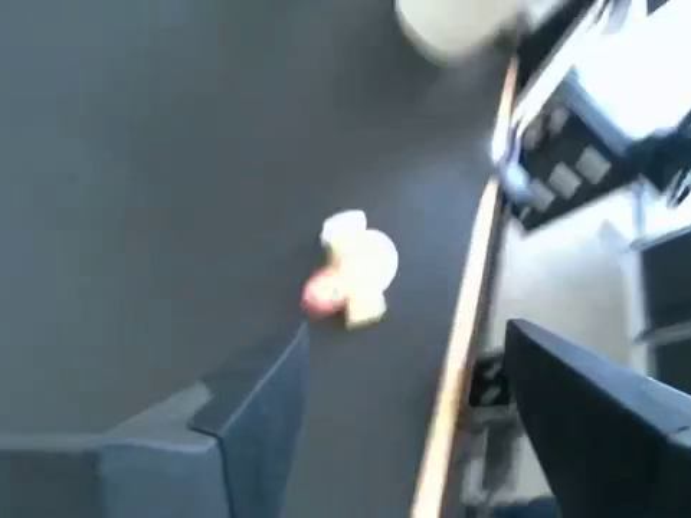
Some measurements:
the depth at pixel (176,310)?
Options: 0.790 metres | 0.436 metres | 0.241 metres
0.241 metres
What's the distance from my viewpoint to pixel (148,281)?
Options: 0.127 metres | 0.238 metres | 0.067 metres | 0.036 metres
0.238 metres
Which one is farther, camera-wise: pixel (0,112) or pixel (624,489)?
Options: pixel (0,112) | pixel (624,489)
pixel (0,112)
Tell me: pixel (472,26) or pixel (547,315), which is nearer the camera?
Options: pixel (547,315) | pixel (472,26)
pixel (472,26)
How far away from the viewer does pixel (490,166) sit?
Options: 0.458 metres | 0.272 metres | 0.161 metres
0.458 metres
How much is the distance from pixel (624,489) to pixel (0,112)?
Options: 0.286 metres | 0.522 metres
0.286 metres
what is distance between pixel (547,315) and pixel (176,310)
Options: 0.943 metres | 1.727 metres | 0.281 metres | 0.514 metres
1.727 metres
